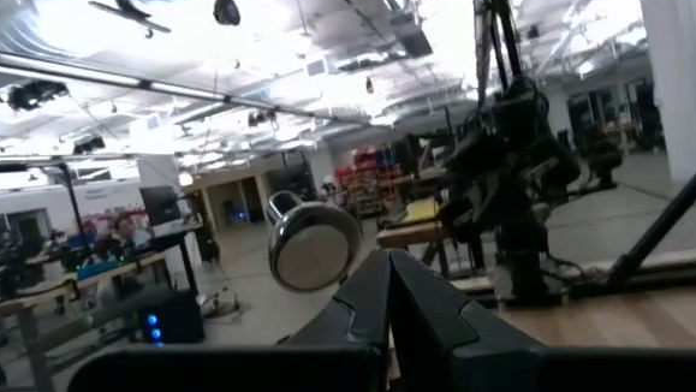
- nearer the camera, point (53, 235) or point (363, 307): point (363, 307)
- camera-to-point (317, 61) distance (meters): 5.26
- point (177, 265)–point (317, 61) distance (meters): 3.10
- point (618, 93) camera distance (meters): 4.62
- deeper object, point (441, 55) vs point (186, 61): point (441, 55)
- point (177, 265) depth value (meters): 4.17
